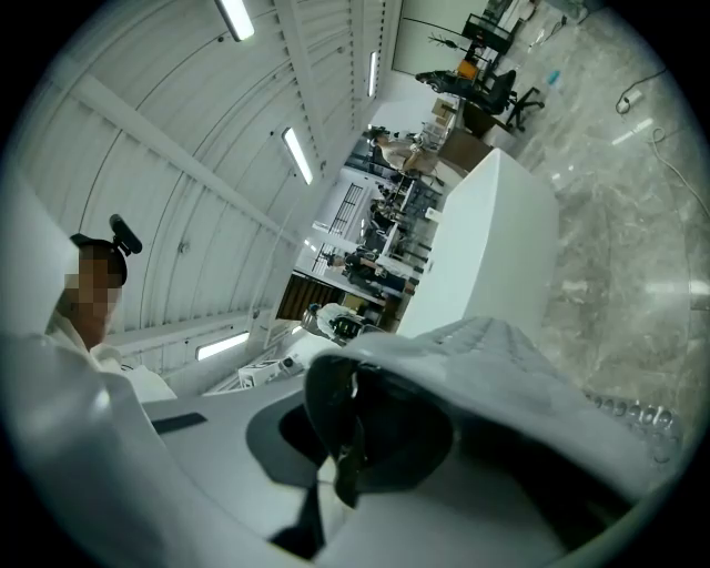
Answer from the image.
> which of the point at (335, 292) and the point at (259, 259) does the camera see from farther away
the point at (335, 292)
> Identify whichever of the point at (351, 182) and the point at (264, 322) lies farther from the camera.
the point at (351, 182)
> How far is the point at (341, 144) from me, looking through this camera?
about 3.64 m
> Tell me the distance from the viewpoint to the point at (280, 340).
about 4.51 m
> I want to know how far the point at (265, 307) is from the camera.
about 3.57 m
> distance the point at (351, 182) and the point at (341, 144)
about 1.45 m
